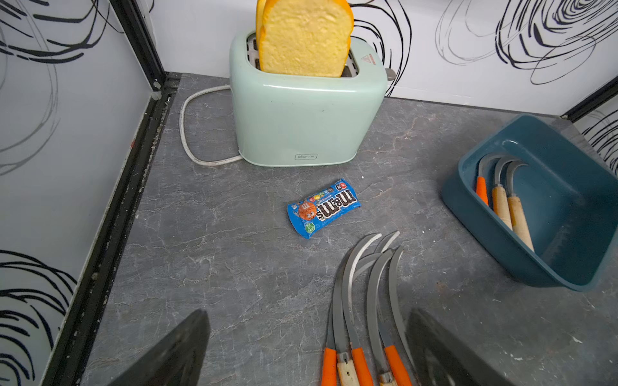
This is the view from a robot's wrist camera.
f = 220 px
Operator: Which way, leftward or rightward in the camera's view, must the toaster near (303,119) be slid to knock into the orange-handled sickle near (400,373)?
Robot: rightward
Operator: If a bug swapped left and right in a detector, which object would it wrongly call the left one, the orange-handled sickle near (400,373) or the toaster near (303,119)?
Robot: the orange-handled sickle
